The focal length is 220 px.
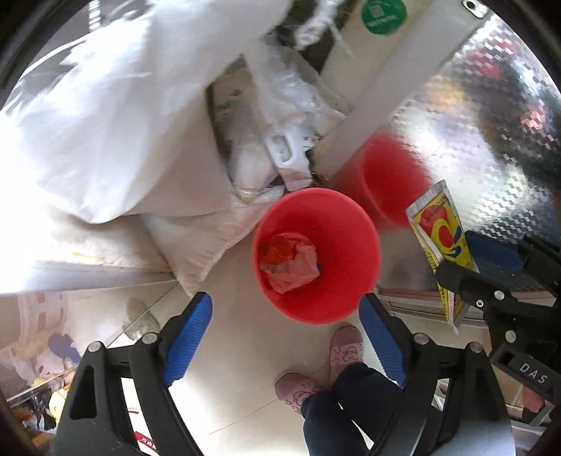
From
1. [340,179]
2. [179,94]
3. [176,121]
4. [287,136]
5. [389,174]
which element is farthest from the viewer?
[340,179]

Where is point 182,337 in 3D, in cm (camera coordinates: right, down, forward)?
(-4.3, 4.3, 7.7)

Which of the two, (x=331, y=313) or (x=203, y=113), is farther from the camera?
(x=331, y=313)

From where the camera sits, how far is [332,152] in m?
0.324

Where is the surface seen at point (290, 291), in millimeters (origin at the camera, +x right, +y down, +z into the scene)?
(17, 134, 498)

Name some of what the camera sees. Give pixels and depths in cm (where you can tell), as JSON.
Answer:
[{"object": "shiny patterned metal cabinet", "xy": [484, 115]}, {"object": "red bucket", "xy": [315, 256], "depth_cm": 51.0}, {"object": "packet", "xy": [440, 232], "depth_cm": 11.0}]

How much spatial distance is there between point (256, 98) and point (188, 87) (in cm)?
13.0

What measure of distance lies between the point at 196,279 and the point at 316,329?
1.140 feet

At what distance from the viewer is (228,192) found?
388mm

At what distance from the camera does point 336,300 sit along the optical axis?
0.388 m

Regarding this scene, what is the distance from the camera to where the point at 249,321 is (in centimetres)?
52.1

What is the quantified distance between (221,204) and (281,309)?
0.214m

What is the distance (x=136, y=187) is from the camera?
13.3cm

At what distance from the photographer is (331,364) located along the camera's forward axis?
1.709 ft

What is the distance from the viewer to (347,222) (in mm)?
389

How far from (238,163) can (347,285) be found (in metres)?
0.309

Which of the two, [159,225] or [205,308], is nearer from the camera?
[205,308]

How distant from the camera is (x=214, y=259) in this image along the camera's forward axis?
0.407 metres
